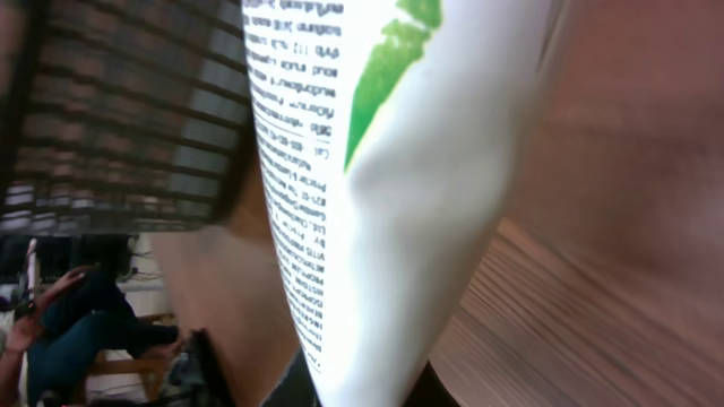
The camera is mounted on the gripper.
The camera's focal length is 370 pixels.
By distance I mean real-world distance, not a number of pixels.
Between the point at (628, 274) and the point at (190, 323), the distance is 589 millimeters.
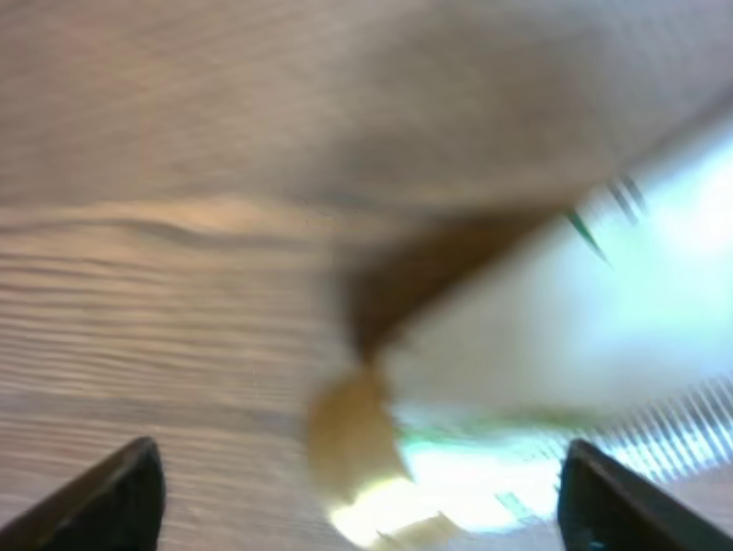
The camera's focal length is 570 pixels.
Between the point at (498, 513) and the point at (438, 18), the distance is 120 millimeters.
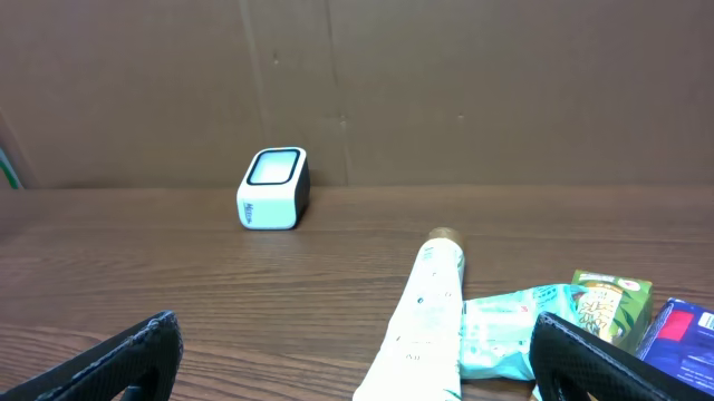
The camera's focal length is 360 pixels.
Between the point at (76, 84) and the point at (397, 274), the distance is 745 millimeters.
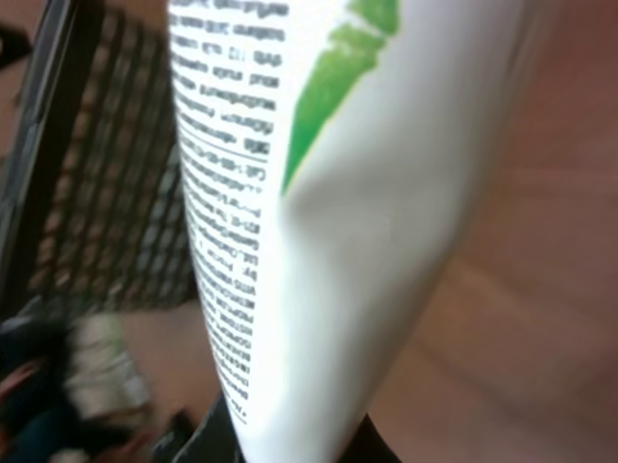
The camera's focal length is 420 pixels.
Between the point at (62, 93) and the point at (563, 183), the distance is 445 millimeters.
